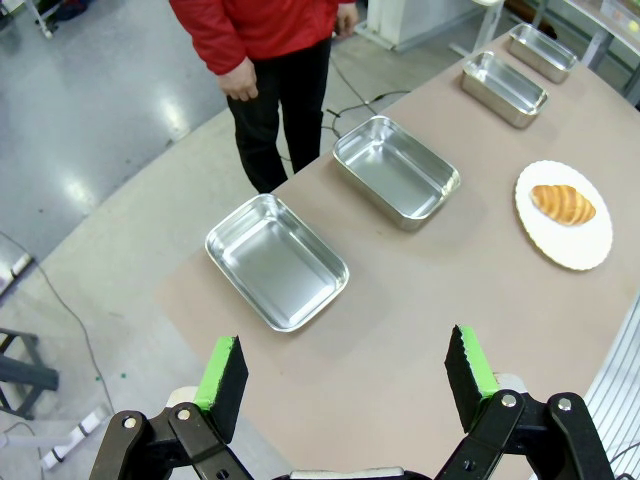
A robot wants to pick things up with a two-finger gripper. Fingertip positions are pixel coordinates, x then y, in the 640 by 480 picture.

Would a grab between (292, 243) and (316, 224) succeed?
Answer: Yes

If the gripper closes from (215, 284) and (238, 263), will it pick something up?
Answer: Yes

